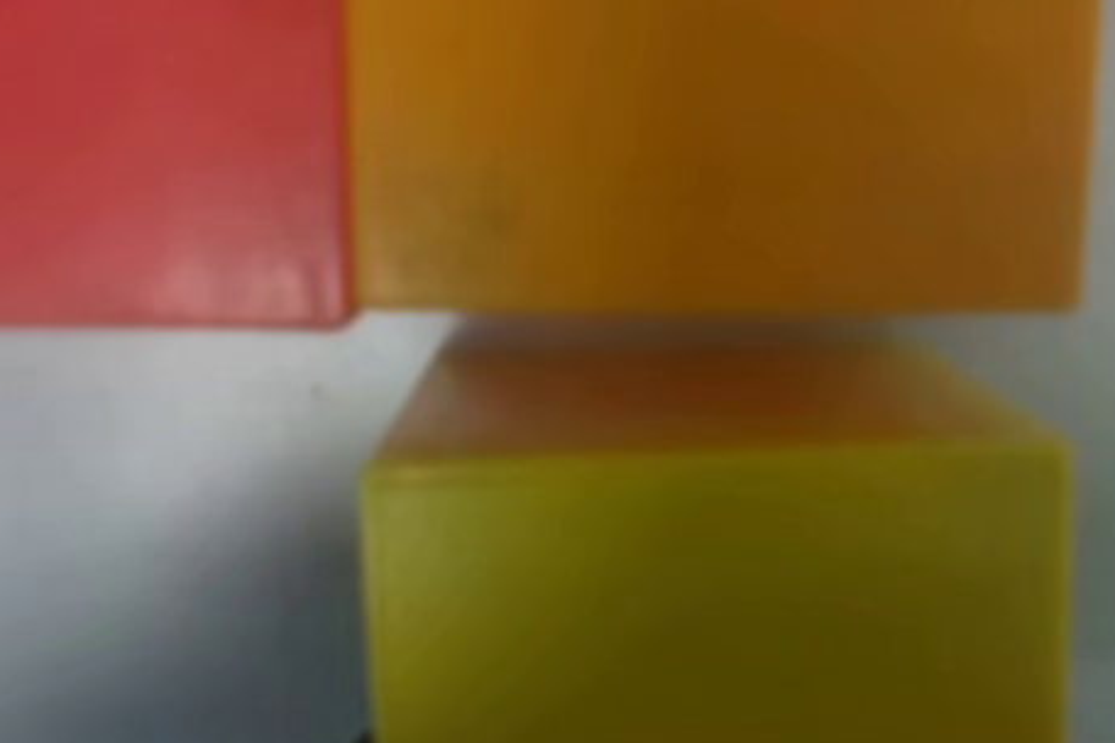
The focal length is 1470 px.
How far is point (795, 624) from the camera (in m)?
0.083
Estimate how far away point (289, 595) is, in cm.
11.7
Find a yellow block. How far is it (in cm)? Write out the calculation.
Pixel: (717, 609)
Edge pixels: (375, 677), (1064, 677)
Apparent span = 1064 - 375 = 689 px
Physical span ~ 3.9 cm
Distance from the camera = focal length * physical span / apparent span = 1470 * 3.9 / 689 = 8.3 cm
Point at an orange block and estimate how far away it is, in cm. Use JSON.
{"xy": [685, 72], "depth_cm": 8.2}
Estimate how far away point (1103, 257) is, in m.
0.115
